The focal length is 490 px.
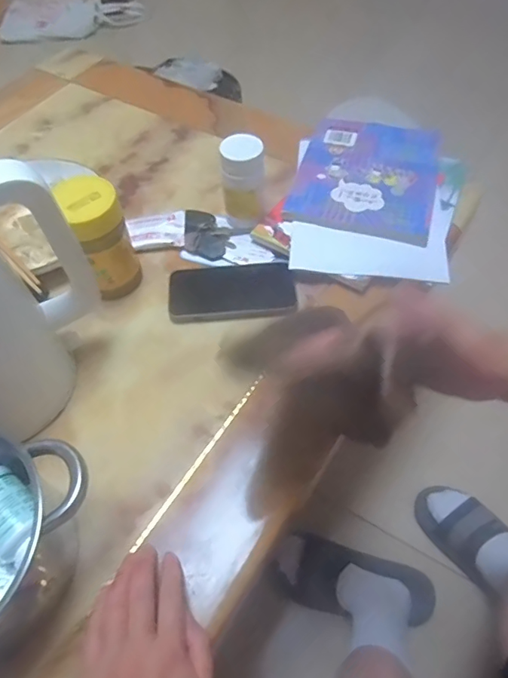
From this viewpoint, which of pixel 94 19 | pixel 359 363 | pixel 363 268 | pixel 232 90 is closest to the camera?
pixel 359 363

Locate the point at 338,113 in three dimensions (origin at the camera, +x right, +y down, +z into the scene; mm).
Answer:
(238, -633, 1395)

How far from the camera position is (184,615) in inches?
15.06

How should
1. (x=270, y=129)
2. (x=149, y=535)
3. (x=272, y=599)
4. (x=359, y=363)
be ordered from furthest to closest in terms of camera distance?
(x=272, y=599) → (x=270, y=129) → (x=149, y=535) → (x=359, y=363)

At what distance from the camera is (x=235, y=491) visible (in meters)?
0.474

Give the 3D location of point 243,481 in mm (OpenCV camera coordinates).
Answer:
(-10, 140, 479)

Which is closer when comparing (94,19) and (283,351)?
(283,351)

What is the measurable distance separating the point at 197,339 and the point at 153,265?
0.131m

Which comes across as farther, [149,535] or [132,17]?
[132,17]

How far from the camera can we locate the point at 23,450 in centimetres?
36.4

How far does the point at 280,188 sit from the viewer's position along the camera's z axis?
675 millimetres

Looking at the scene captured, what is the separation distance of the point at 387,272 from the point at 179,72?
95.2cm

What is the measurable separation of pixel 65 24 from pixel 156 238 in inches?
69.10

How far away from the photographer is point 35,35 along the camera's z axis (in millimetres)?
1887

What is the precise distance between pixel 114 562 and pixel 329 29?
2176mm

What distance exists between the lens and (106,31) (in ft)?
6.279

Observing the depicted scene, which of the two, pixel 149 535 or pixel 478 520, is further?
pixel 478 520

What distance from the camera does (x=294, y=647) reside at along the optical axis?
82.2 centimetres

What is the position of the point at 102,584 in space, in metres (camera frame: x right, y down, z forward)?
(-0.129, 0.209, 0.413)

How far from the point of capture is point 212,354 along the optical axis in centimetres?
53.0

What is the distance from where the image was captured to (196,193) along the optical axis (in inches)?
27.11

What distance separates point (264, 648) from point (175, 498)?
0.533 metres

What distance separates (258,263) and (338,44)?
1.835 metres
